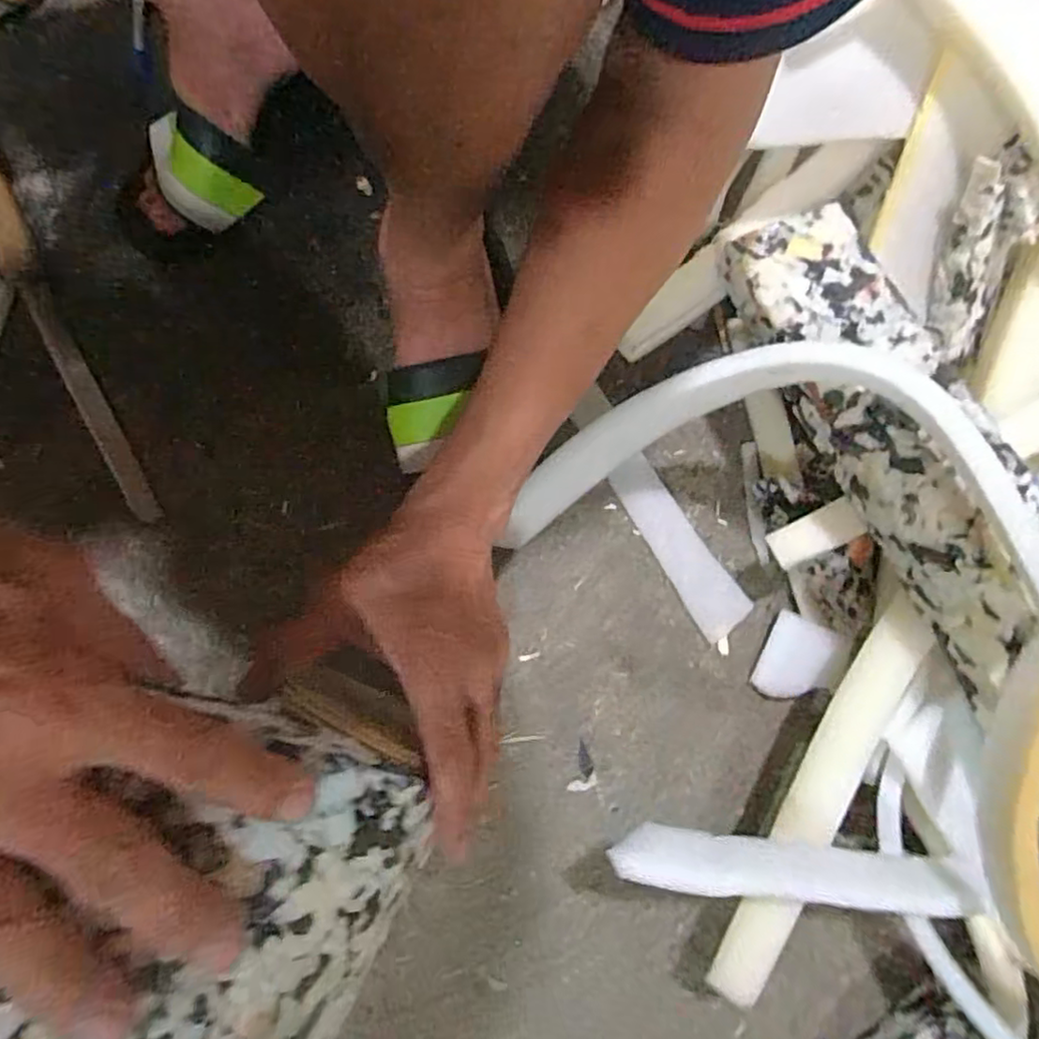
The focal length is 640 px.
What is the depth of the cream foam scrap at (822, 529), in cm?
38.8
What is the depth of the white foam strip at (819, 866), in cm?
31.6
